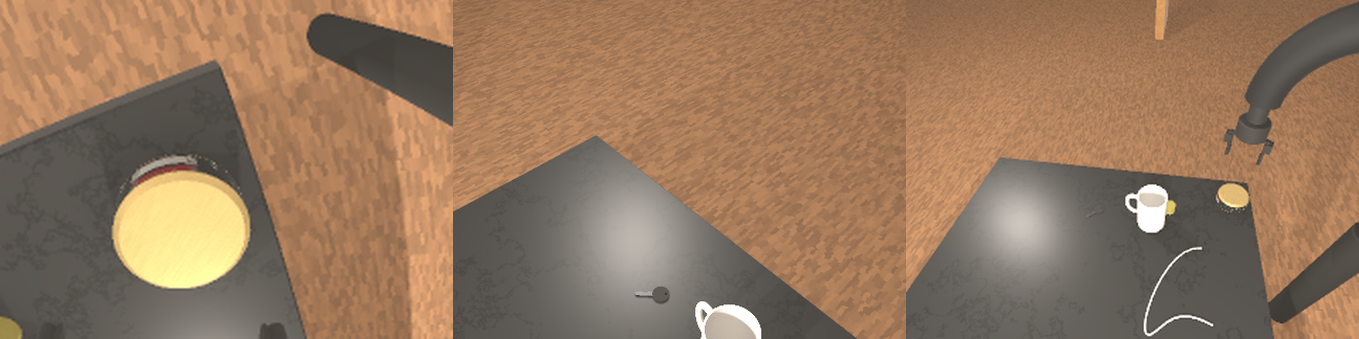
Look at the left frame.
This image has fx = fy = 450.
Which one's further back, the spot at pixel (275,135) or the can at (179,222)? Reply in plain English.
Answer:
Looking at the spot at pixel (275,135) and the can at (179,222), the one further back is the spot at pixel (275,135).
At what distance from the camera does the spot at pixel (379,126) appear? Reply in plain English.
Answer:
Looking through the camera, the spot at pixel (379,126) is about 100.0 centimetres away.
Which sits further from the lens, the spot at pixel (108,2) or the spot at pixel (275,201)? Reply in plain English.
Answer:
When the spot at pixel (275,201) and the spot at pixel (108,2) are compared by camera distance, the farther is the spot at pixel (275,201).
